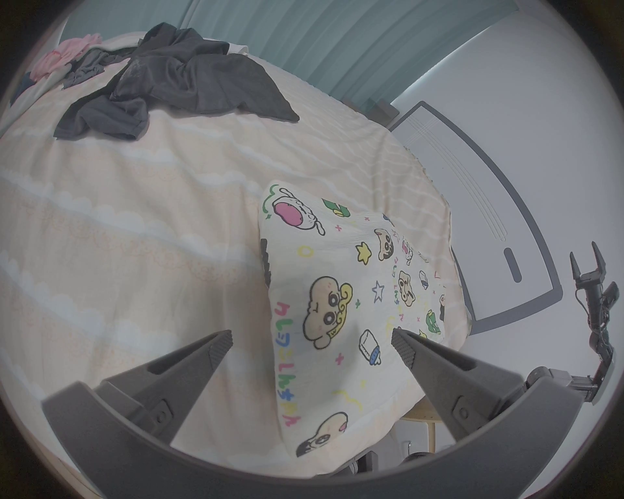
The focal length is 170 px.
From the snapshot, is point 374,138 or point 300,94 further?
point 374,138

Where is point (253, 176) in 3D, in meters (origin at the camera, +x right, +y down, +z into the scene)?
(-0.066, -0.085, 0.180)

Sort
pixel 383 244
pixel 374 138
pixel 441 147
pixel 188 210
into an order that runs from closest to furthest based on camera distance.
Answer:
1. pixel 188 210
2. pixel 383 244
3. pixel 374 138
4. pixel 441 147

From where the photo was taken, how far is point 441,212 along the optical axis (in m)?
0.533

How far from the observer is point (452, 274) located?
495 mm

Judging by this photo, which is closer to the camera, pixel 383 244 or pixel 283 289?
pixel 283 289

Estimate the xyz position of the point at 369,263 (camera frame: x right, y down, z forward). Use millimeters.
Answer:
(57, 14, 160)

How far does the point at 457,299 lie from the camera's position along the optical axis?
456 mm

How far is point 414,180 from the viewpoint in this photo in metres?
0.521

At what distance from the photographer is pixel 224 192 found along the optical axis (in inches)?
5.80

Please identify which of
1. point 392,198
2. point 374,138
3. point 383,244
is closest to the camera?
point 383,244

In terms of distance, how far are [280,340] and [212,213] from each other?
11.7cm

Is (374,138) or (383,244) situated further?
(374,138)

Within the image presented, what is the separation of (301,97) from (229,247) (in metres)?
0.647

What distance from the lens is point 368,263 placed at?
159mm

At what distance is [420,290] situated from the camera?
23.0cm

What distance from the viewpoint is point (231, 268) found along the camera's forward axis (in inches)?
4.93

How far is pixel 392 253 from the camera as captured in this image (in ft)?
0.654

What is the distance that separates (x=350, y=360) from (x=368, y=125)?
0.929 meters

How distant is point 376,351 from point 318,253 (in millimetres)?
99

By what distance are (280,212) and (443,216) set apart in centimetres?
67.1

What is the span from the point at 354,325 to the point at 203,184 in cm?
18.3

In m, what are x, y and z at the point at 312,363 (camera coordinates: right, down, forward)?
(0.001, 0.068, 0.089)
